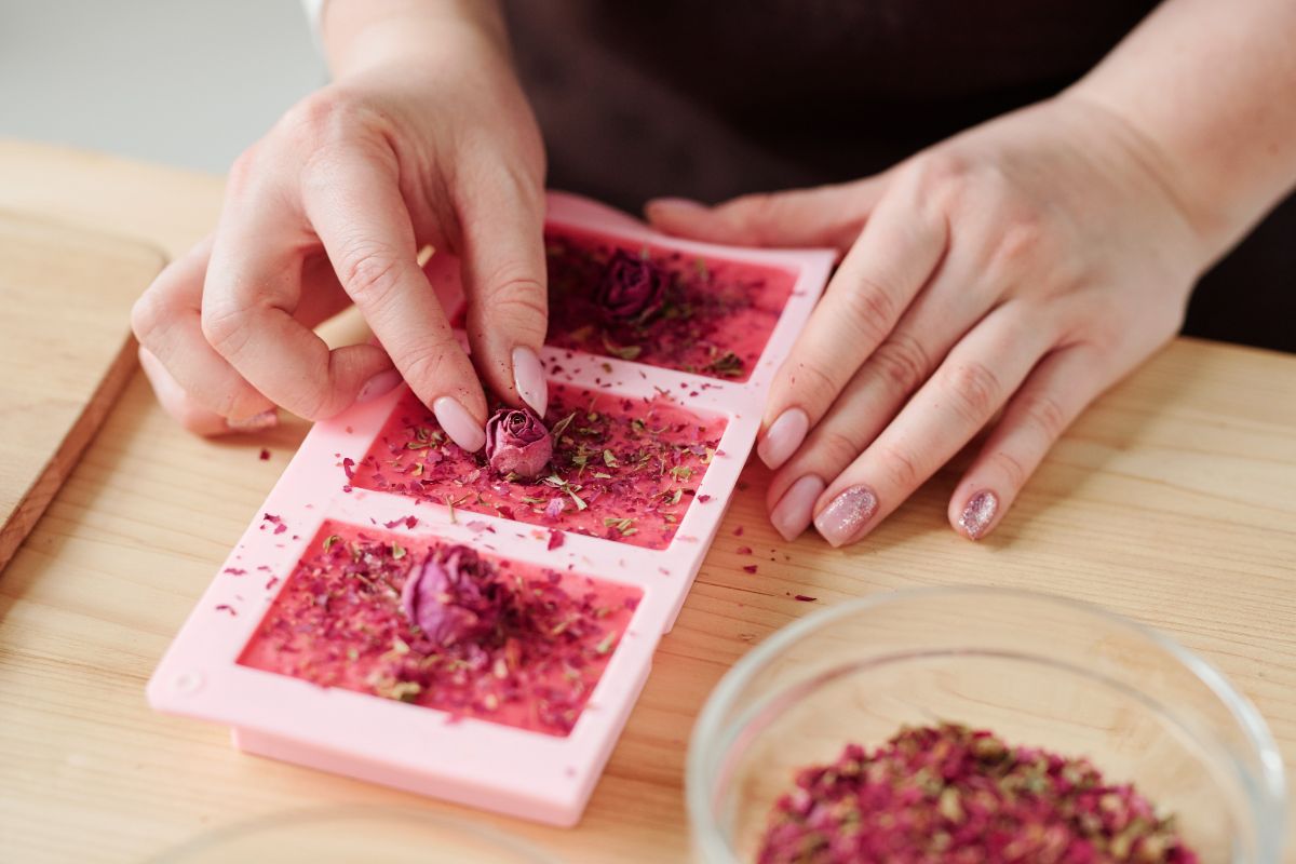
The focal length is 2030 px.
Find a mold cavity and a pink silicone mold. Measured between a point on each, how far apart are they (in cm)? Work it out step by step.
Mold cavity: at (445, 630), depth ≈ 47.1 cm
Pink silicone mold: at (500, 535), depth ≈ 50.0 cm
Offset in the image plane ≈ 2.3 cm
Depth offset = 50.0 − 47.1 = 2.9 cm
Distance = √(offset in the image plane² + depth offset²) = √(2.3² + 2.9²) = 3.7 cm
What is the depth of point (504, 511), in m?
0.511
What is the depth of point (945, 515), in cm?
54.5
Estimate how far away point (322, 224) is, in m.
0.532
